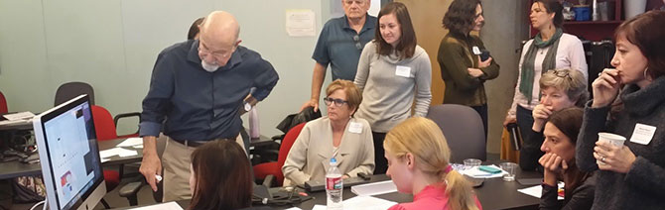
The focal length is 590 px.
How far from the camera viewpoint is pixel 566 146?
2.52 m

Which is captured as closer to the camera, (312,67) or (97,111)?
(97,111)

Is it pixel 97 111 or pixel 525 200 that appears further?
pixel 97 111

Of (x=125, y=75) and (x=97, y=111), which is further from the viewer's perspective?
(x=125, y=75)

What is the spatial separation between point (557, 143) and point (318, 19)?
374 centimetres

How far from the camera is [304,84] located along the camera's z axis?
6.04m

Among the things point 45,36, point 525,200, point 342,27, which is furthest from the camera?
point 45,36

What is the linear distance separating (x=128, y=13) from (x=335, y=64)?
235cm

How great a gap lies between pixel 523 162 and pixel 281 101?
330 centimetres

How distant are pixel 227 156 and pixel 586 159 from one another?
126 cm

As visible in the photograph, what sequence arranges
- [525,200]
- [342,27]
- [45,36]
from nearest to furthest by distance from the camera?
[525,200] < [342,27] < [45,36]

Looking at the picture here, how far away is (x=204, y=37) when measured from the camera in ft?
8.76

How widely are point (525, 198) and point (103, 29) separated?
4.27 m

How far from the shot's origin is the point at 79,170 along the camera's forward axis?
2.13 meters

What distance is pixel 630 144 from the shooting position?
191cm

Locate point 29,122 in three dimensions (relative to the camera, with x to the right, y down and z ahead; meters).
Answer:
(-2.28, 0.13, 4.46)

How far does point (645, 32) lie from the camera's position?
184 cm

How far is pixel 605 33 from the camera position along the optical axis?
5.86 metres

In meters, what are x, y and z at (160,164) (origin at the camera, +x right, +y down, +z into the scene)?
(-0.79, 0.28, 2.72)

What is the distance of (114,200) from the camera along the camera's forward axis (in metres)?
4.82

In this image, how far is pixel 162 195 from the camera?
10.8ft

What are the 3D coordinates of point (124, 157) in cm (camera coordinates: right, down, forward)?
(-132, 34, 376)

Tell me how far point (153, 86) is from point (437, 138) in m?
1.46
